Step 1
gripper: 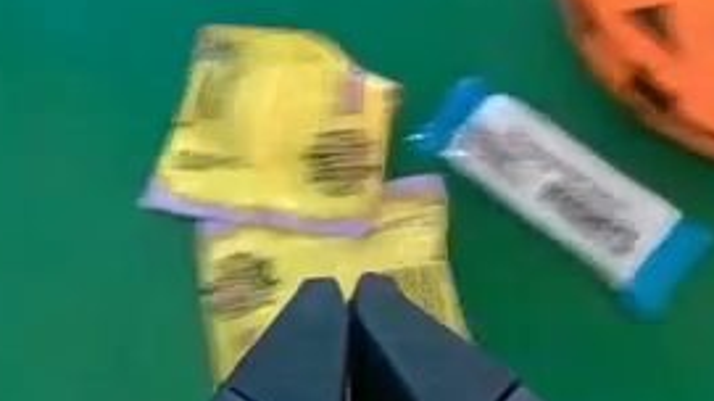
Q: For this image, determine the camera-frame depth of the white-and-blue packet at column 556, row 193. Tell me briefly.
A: Approximately 11.2 inches.
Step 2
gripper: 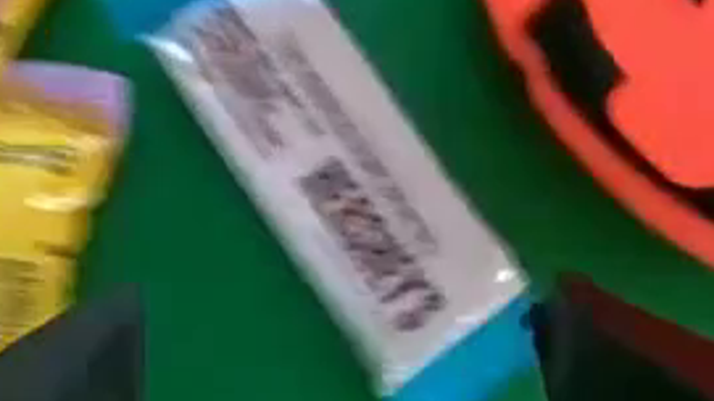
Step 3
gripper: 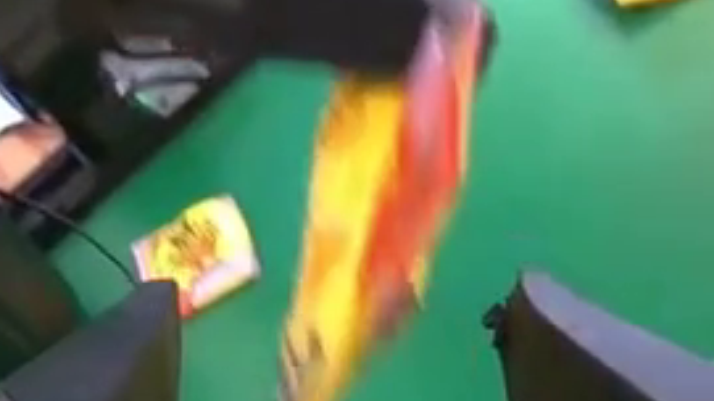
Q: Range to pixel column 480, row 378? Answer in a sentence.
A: It's about 17.0 inches away.
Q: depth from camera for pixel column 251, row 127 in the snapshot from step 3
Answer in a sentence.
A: It's 24.3 inches away.
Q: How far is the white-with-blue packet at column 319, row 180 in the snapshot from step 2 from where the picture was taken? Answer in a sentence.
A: It's 5.7 inches away.
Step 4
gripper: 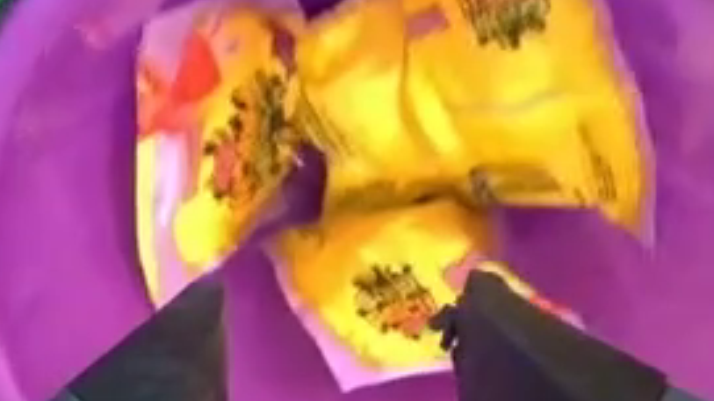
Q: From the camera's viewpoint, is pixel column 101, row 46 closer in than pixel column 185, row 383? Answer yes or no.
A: No
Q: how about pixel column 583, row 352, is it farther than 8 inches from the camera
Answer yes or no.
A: No
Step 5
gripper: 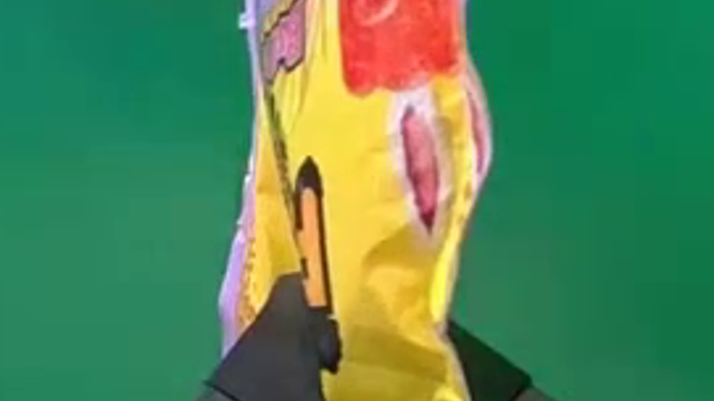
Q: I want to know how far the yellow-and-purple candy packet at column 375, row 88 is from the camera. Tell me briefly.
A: Roughly 3.1 inches from the viewpoint.
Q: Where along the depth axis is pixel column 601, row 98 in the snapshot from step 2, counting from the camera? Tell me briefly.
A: Roughly 4.9 inches.
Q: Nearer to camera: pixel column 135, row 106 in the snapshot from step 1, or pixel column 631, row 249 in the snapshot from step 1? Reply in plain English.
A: Going with pixel column 631, row 249 in the snapshot from step 1.
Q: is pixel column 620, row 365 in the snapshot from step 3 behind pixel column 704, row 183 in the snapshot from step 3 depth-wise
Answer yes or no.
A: No
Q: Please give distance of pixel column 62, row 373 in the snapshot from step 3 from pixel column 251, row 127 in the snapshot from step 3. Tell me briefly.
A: About 21.7 inches apart.
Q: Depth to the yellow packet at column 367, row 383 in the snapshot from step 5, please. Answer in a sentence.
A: It's 3.1 inches away.
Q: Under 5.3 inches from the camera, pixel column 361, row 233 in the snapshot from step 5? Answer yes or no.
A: Yes
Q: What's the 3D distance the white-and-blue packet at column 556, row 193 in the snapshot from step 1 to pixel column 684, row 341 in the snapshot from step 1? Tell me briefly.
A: 2.3 inches
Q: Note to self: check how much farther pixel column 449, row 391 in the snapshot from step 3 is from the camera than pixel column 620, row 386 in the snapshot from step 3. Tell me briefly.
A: 14.0 inches behind.
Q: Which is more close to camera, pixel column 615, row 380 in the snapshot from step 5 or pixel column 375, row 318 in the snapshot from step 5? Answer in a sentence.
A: That would be pixel column 375, row 318 in the snapshot from step 5.
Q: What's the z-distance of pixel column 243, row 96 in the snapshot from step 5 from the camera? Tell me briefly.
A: Estimated at 15.1 inches.
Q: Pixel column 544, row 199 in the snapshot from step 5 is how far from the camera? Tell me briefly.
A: Maybe 13.4 inches.
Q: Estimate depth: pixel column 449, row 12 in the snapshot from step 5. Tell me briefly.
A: 2.9 inches, roughly.
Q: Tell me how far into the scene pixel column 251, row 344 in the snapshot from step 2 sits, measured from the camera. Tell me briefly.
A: Approximately 5.6 inches.
